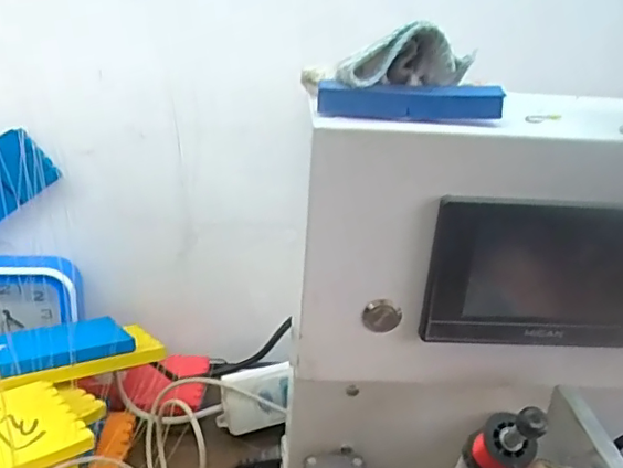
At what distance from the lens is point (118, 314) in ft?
2.103

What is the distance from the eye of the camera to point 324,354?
35.3cm

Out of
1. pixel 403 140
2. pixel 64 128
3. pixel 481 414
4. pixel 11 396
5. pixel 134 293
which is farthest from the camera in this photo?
pixel 134 293

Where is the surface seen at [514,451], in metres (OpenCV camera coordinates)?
(0.102, 0.110, 0.311)

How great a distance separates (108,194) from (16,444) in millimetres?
253

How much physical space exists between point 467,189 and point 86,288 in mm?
446

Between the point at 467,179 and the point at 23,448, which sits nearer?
the point at 467,179

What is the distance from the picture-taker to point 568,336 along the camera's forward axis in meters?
0.343

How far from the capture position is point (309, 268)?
331mm

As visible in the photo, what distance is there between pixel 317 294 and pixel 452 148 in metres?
0.105

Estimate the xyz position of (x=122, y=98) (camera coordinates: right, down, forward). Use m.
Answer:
(-0.173, -0.124, 0.566)

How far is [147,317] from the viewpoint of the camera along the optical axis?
64.6 centimetres

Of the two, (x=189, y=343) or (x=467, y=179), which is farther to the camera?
(x=189, y=343)

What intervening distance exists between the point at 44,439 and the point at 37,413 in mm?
29

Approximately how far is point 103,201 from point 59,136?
7.3 centimetres

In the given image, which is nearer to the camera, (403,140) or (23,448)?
(403,140)

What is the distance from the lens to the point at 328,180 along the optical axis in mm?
308

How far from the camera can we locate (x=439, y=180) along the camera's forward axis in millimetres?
309

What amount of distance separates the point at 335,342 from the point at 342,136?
0.394 feet

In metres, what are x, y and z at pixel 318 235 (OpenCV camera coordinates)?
(0.004, 0.001, 0.322)

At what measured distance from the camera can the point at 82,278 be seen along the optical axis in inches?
24.64

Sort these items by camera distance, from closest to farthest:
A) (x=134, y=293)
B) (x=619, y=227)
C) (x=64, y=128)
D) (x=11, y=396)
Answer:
(x=619, y=227), (x=11, y=396), (x=64, y=128), (x=134, y=293)

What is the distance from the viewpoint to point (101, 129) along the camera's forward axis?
0.576 metres
